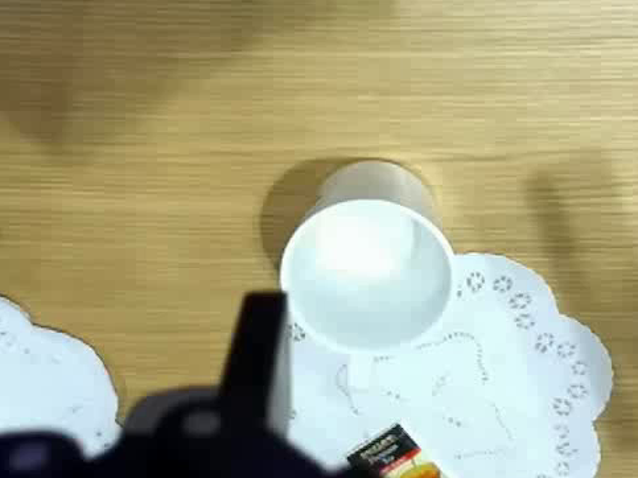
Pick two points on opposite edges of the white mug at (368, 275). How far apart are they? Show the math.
Real span ≈ 10.6 cm
Edge pixels: (330, 175), (397, 348)
Apparent span = √((397 − 330)² + (348 − 175)²) = 186 px
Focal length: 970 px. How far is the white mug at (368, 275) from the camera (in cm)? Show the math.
Depth = focal length × real span / apparent span = 970 × 10.6 / 186 = 55.3 cm
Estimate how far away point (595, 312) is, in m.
0.637
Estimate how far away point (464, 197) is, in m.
0.598
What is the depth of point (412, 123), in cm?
57.6
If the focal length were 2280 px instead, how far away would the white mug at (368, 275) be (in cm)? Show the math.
Depth = focal length × real span / apparent span = 2280 × 10.6 / 186 = 129.9 cm
